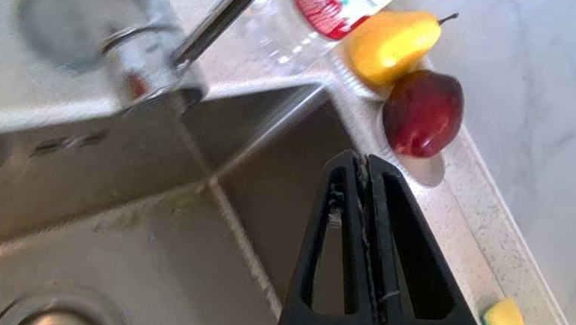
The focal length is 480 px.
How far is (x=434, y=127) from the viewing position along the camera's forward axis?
473 mm

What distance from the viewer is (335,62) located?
49.6cm

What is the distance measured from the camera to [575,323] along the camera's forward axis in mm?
515

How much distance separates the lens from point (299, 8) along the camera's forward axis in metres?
0.381

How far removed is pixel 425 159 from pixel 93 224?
14.19 inches

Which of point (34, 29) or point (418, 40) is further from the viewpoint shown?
point (418, 40)

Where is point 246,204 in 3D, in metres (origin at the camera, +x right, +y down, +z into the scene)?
(-0.051, 0.053, 0.610)

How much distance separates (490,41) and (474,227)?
20.9 centimetres

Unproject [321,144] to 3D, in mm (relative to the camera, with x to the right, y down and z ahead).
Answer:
(36, -18, 507)

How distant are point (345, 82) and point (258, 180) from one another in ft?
0.538

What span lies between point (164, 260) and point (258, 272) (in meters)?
0.123

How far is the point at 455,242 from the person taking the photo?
20.89 inches

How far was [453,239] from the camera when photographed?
0.530 m

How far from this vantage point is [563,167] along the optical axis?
1.602ft

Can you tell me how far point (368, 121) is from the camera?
1.645 feet

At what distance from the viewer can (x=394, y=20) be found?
49.5 centimetres

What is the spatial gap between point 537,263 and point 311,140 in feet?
0.961

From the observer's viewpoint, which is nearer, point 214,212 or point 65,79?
point 65,79

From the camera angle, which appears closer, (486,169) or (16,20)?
(16,20)

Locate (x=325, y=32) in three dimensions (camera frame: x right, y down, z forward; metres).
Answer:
(0.030, -0.101, 0.383)

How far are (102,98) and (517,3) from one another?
40.5 cm
